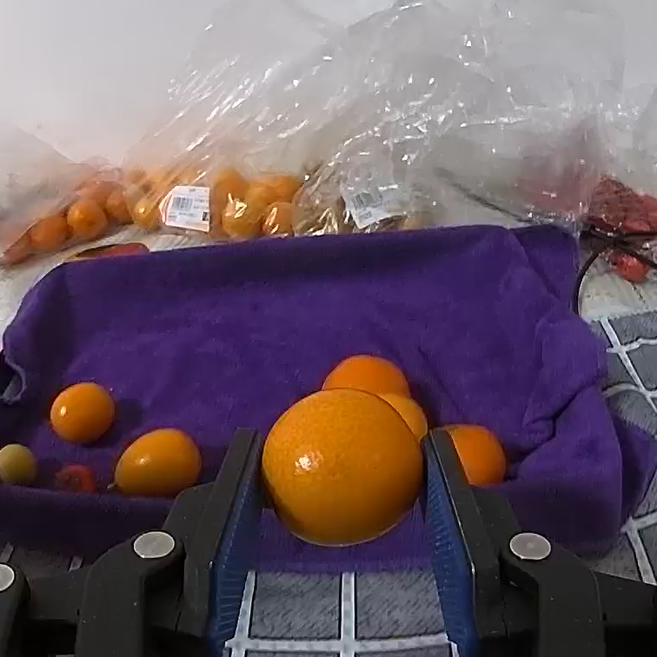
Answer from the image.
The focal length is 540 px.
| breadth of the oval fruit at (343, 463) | 3 cm. |
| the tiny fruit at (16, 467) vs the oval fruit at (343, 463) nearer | The oval fruit. |
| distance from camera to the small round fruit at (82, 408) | 26 cm. |
